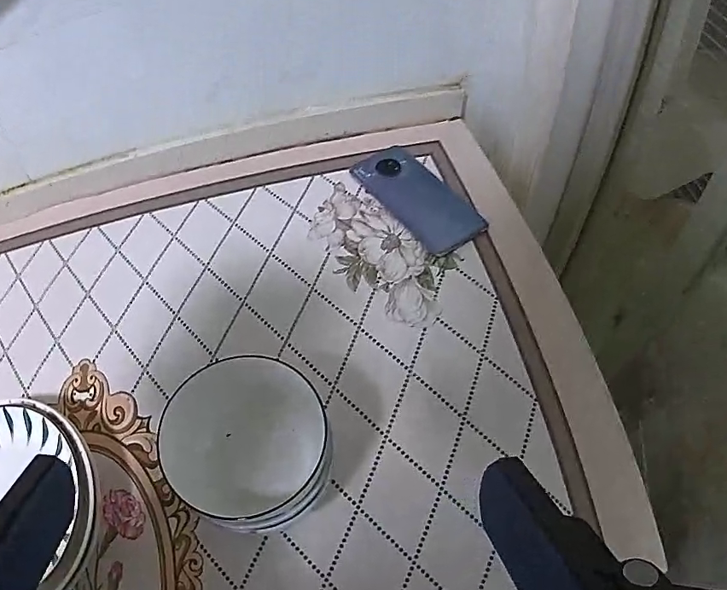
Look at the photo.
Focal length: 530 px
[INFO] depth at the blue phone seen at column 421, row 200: 0.554 metres
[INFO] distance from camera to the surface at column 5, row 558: 0.067 metres
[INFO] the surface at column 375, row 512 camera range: 0.381 metres
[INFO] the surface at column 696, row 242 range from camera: 0.432 metres
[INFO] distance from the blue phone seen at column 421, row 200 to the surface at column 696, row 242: 0.293 metres
